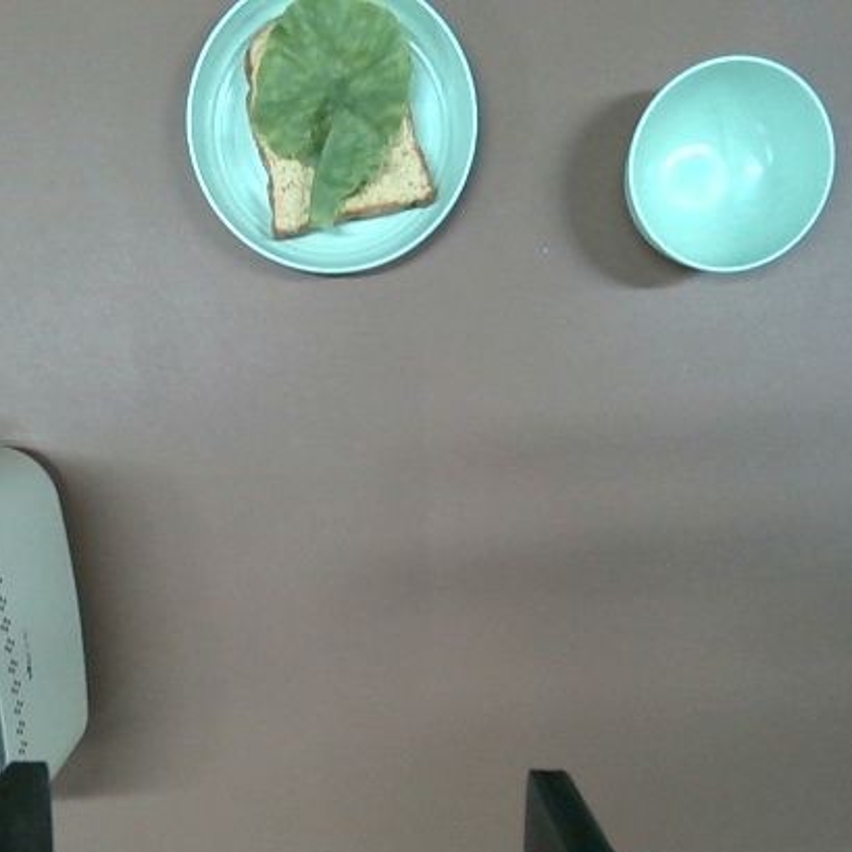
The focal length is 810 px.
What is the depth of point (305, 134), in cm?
54.4
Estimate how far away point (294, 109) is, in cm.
54.3
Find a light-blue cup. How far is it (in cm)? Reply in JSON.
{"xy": [730, 171], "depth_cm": 56.6}
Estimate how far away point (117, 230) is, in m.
0.583
